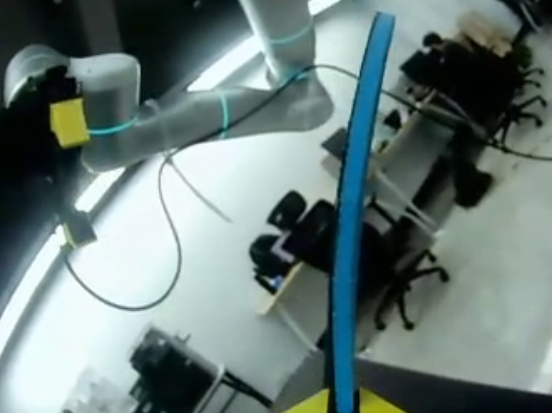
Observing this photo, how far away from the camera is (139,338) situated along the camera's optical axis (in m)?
2.565

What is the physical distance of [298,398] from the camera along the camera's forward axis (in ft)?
2.022

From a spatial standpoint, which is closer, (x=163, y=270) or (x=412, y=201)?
(x=163, y=270)

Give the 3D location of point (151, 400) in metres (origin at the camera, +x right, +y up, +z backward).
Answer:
(-1.023, -1.409, -2.292)

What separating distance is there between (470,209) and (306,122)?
2.148 meters

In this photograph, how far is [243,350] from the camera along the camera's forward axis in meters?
2.857

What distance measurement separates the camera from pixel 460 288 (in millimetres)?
1763

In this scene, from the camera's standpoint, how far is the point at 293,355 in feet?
9.484

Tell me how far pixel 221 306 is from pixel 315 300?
2.757ft

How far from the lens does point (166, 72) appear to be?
323.3 centimetres

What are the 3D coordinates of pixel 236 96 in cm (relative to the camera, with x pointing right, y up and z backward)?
(-7.7, 20.1, -62.4)

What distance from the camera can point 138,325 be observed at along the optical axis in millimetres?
2838

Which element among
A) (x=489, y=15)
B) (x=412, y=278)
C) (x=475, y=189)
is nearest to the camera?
(x=412, y=278)

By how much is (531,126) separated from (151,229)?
11.250 ft

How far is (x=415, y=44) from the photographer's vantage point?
428.1 centimetres

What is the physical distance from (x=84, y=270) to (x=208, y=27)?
8.790 ft

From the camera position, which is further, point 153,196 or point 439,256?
point 153,196

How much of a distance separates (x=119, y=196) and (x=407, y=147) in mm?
3031

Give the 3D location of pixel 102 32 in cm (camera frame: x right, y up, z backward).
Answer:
(-131.6, 129.3, -214.7)

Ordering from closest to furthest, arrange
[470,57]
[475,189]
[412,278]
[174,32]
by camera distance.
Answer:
1. [412,278]
2. [475,189]
3. [470,57]
4. [174,32]

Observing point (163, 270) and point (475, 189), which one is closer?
point (475, 189)

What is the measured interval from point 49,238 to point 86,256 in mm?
604

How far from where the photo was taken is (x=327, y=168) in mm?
3512
